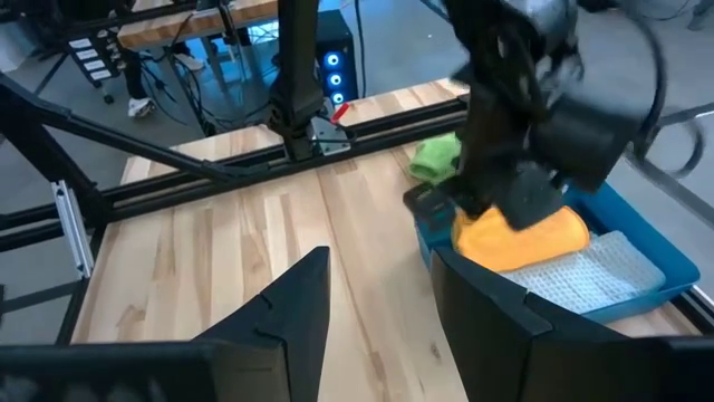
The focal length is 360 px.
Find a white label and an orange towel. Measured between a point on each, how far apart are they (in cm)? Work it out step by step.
White label: pixel (85, 55), depth: about 141.6 cm
Orange towel: pixel (502, 249), depth: about 44.0 cm
Difference in the image plane: about 139.4 cm
Depth difference = 141.6 - 44.0 = 97.6 cm
Straight-line distance = sqrt(difference in the image plane^2 + depth difference^2) = sqrt(139.4^2 + 97.6^2) = 170.2 cm
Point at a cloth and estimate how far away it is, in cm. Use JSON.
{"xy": [432, 169], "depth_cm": 57.2}
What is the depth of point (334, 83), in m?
2.061
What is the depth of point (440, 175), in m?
0.577
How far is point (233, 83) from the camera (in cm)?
262.8
